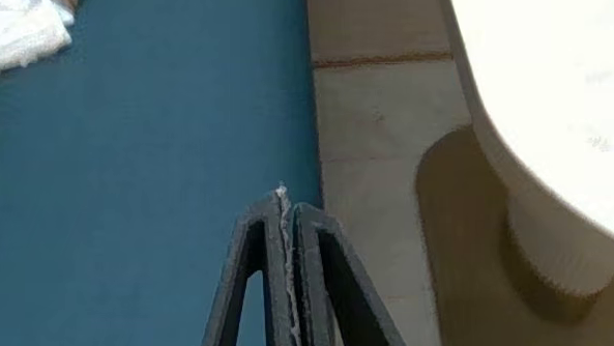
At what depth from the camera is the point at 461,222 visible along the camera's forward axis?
4.228ft

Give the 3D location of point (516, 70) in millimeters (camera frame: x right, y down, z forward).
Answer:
(113, -55, 395)

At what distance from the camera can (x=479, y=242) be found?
4.109 feet

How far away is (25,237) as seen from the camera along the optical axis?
0.72 meters

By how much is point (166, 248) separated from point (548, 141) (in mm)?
445

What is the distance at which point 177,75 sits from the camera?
90.5 centimetres

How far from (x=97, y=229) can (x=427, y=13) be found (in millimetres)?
1068

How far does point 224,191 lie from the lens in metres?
0.75

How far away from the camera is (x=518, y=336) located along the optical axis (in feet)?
3.68

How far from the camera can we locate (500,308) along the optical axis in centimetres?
115.8

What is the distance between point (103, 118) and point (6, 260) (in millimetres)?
234

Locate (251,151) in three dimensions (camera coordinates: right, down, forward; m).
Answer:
(-0.067, -0.024, 0.793)

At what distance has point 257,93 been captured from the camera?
86.6 cm

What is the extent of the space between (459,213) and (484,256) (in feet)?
0.34

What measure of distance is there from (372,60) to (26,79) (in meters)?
0.93

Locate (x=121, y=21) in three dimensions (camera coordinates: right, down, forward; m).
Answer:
(-0.276, -0.224, 1.004)

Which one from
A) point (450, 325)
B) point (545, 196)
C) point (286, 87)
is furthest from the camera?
point (450, 325)

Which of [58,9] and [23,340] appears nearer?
[23,340]

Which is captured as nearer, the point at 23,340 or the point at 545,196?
the point at 545,196

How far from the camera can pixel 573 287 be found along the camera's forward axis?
3.517ft

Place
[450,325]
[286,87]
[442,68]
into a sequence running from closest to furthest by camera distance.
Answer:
[286,87] → [450,325] → [442,68]

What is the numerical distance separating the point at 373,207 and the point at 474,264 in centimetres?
22.4

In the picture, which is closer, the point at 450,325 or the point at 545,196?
the point at 545,196
